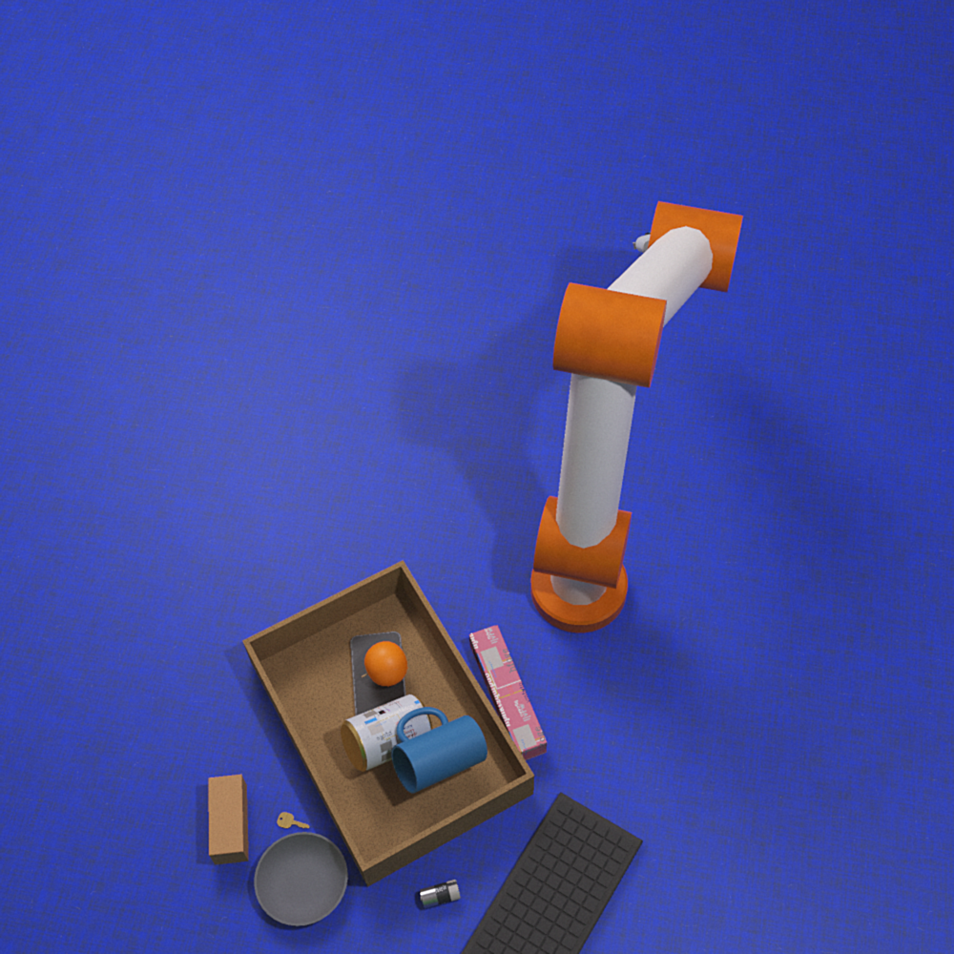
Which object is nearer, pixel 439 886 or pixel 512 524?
pixel 439 886

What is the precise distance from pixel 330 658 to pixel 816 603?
0.73 metres

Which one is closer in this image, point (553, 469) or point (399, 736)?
point (399, 736)

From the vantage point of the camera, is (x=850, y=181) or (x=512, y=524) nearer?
(x=512, y=524)

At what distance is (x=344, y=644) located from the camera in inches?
81.68

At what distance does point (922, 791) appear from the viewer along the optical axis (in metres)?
1.94

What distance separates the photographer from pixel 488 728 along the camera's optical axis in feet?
6.55

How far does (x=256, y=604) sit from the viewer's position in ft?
6.94

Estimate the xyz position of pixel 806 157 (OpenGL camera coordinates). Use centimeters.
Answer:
(60.4, 58.5, -256.7)

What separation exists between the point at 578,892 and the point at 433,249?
1.15m

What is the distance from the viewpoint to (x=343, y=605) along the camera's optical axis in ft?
6.76

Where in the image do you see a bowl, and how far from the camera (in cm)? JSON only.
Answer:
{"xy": [300, 879], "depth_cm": 189.4}

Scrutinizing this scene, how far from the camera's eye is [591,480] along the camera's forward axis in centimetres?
183.6

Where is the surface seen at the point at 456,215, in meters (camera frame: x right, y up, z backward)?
(-0.037, 0.470, -2.514)

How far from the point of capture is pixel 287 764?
1983mm

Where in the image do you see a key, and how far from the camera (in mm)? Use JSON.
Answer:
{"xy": [289, 821], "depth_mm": 1936}

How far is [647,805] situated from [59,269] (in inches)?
54.19

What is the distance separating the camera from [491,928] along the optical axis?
6.040ft

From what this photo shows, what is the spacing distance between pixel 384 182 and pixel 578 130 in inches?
14.91
